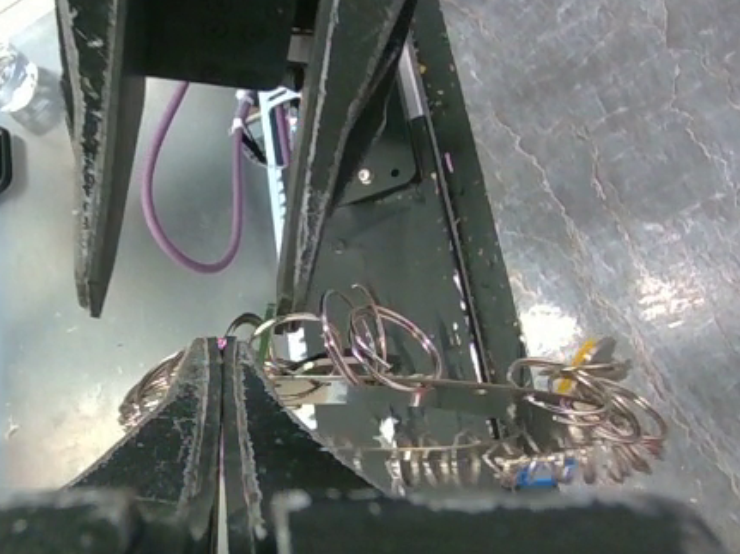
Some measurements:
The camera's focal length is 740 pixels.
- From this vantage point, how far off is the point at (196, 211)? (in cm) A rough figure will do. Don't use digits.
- sixty centimetres
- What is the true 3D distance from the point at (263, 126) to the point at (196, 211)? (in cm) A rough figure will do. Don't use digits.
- nine centimetres
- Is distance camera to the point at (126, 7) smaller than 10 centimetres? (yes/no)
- no
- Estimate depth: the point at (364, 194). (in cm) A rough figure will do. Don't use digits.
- fifty-three centimetres
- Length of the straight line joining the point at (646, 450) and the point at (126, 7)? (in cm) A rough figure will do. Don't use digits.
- thirty-seven centimetres
